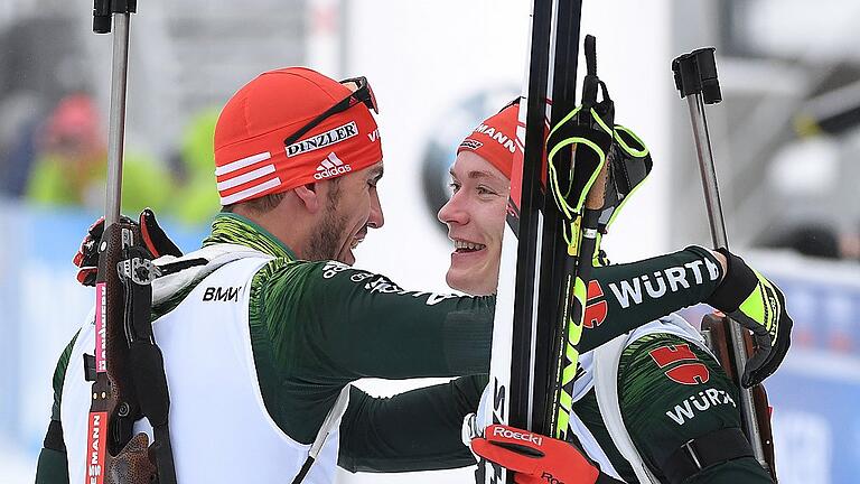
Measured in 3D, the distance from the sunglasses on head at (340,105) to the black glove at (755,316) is 0.69 m.
